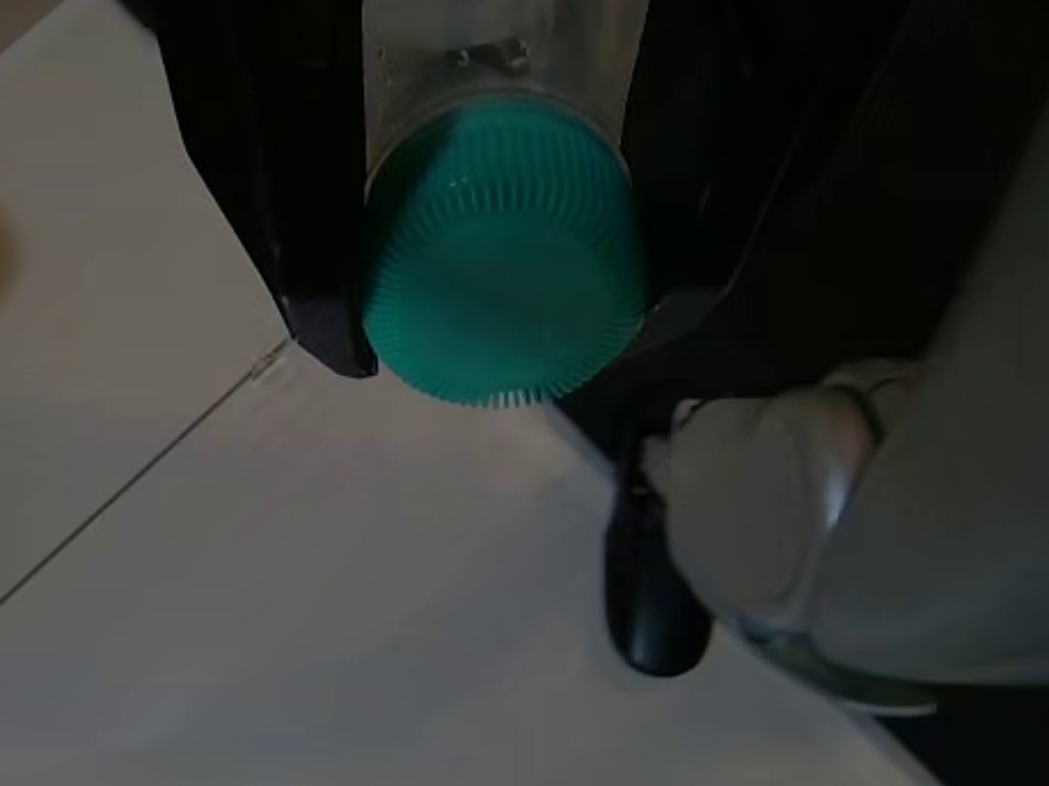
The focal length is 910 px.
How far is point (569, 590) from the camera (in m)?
0.567
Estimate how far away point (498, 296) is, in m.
0.081
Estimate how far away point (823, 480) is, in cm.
25.8
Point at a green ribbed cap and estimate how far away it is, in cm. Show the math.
Location: (507, 294)
Opposite edges: (505, 99), (505, 404)
Apparent size = 404 - 99 = 305 px
Actual size ≈ 2.8 cm
Distance = focal length · actual size / apparent size = 910 · 2.8 / 305 = 8.4 cm
